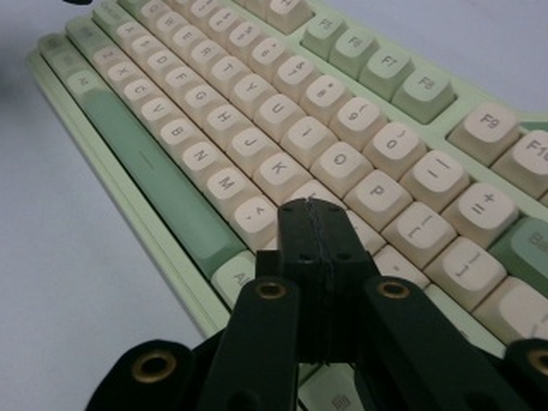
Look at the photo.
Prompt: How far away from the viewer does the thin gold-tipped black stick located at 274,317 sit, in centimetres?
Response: not in this picture

Prompt: Find the keyboard. Give the pixel, then the depth in centimetres.
Response: 273,101, 16 cm

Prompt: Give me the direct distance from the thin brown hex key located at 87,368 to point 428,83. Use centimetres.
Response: thin brown hex key not found

